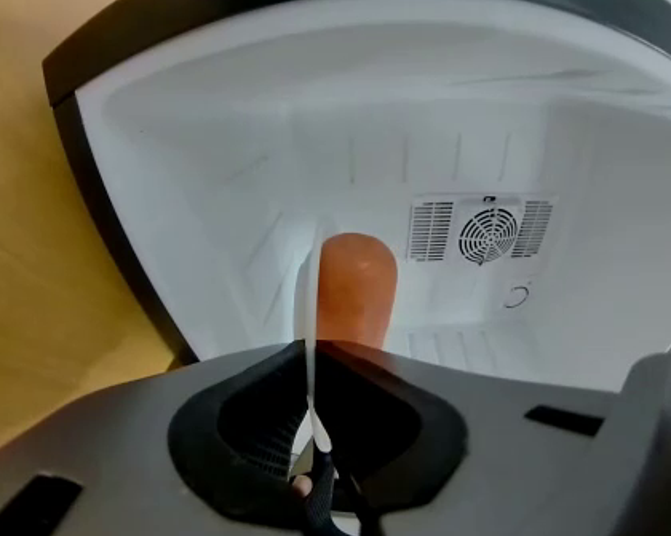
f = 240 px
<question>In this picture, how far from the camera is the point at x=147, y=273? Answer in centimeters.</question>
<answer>9.4 cm.</answer>
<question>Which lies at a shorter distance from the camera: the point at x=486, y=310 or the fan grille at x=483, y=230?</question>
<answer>The fan grille at x=483, y=230.</answer>
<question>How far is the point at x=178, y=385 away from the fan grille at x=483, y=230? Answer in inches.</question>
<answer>13.6 in.</answer>
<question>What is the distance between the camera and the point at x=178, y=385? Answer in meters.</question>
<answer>0.069 m.</answer>
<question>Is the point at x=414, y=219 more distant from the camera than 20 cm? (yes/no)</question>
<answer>Yes.</answer>
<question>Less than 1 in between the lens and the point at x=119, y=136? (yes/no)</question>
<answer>No.</answer>
